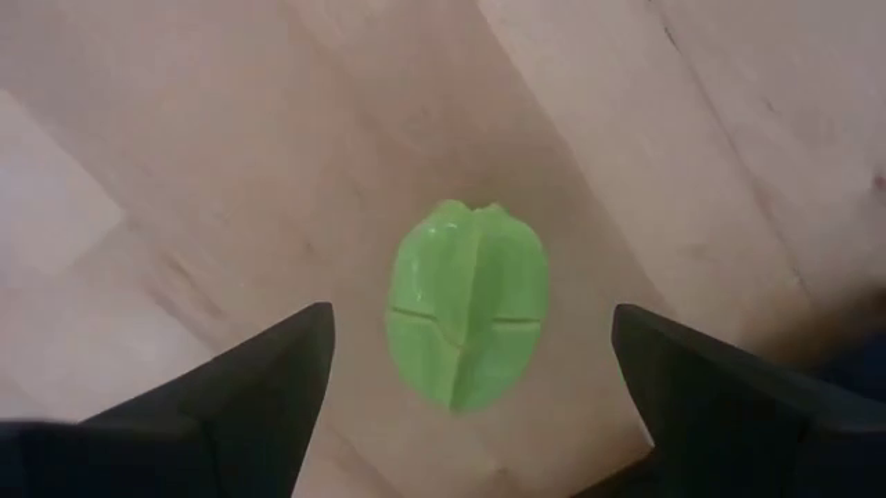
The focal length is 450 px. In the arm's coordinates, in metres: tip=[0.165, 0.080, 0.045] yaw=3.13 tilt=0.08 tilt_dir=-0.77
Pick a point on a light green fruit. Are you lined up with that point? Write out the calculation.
Light green fruit: pixel (467, 305)
Where the gripper would land: (482, 290)
Error right in the picture ~ -0.005 m
Error up in the picture ~ -0.004 m
Picture right, in the arm's axes = (cos(yaw), sin(yaw)) = (cos(3.13), sin(3.13)) = (-1.000, 0.012)
Picture up, in the arm's axes = (-sin(yaw), cos(yaw)) = (-0.012, -1.000)
Move = error right * picture right + error up * picture up = -0.005 * (-1.000, 0.012) + (-0.004) * (-0.012, -1.000) = (0.005, 0.004) m
Target = tip + move = (0.165, 0.080) + (0.005, 0.004) = (0.170, 0.084) m
Length of the move = sqrt(0.005**2 + 0.004**2) = 0.006 m
Lined up (within 0.02 m)? 0.006 < 0.02, so yes
